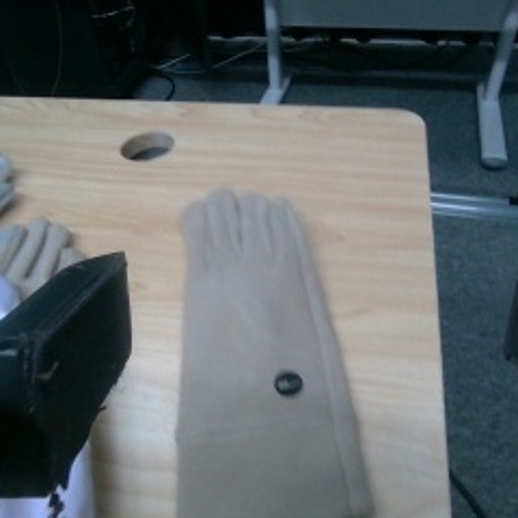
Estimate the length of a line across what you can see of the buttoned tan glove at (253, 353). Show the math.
Physical size ≈ 8.7 cm
Opposite edges: (182, 353), (339, 353)
Apparent size = 339 − 182 = 157 px
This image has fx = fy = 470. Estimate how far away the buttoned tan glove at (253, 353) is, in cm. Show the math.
Distance = focal length × physical size ÷ apparent size = 470 × 8.7 ÷ 157 = 26.0 cm
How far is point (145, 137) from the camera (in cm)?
45.5
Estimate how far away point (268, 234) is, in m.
0.318
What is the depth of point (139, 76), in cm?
186.3
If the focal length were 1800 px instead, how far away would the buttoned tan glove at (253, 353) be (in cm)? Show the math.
Distance = focal length × physical size ÷ apparent size = 1800 × 8.7 ÷ 157 = 99.7 cm
